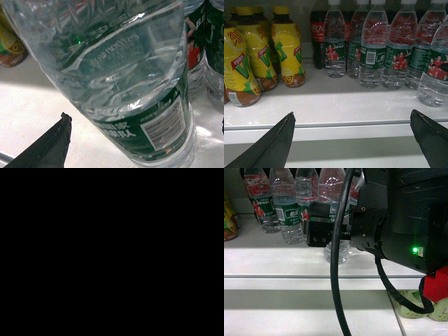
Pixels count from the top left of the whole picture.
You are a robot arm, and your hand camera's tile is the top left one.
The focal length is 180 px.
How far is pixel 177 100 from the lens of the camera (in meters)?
0.076

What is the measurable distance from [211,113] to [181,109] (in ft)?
0.398

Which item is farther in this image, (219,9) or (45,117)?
(45,117)

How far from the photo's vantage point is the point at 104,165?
7.55 inches

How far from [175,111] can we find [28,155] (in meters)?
0.062

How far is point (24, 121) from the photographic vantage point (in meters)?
0.277

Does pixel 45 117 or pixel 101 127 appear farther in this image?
pixel 45 117

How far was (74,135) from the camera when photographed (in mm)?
228

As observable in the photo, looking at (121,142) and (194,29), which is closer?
(121,142)

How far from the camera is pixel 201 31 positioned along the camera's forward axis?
129mm

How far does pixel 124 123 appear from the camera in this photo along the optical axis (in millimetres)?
72

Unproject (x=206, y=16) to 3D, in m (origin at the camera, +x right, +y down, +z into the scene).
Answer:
(0.068, -0.049, 0.124)

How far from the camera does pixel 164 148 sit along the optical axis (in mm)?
95

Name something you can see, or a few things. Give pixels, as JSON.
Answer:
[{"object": "water", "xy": [115, 70]}]

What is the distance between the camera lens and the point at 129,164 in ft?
0.600

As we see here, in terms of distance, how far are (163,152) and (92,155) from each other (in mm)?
123

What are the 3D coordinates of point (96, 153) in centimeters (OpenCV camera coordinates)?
(-1.6, 7.6, 20.3)

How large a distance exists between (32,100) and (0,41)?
13.9 centimetres
